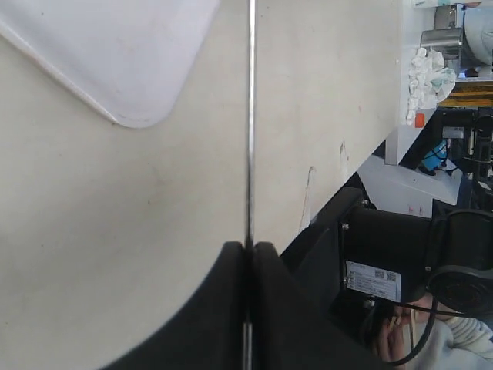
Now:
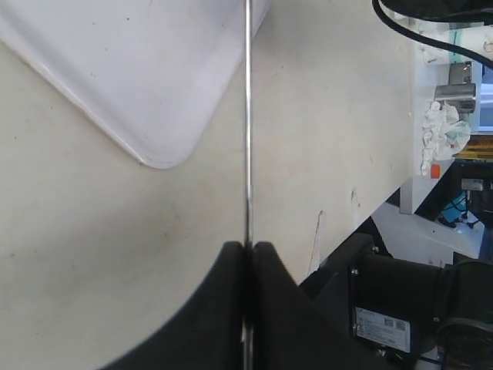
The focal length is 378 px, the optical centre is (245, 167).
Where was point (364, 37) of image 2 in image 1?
out of view
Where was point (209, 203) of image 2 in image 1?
[194, 165]
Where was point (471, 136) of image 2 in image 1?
[456, 83]
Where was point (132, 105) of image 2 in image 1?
[98, 53]
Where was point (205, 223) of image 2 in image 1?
[191, 187]
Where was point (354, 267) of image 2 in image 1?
[345, 221]
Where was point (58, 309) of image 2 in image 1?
[29, 293]
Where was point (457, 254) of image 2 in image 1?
[436, 201]
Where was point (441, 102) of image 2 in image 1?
[427, 48]
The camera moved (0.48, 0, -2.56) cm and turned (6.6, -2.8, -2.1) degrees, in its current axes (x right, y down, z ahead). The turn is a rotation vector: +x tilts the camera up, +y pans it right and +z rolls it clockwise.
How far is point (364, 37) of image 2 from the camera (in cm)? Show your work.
Match in image 1: out of view, so can't triangulate
Depth ≈ 52.2 cm
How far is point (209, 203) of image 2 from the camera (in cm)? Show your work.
Match in image 1: (194, 165)
Lens distortion: small
Without the rotation = (194, 165) rotated by (-6.6, 2.8, 2.1) degrees = (212, 207)
Shift in y = 207 - 203 = 4 px, too small to triangulate
Depth ≈ 26.6 cm
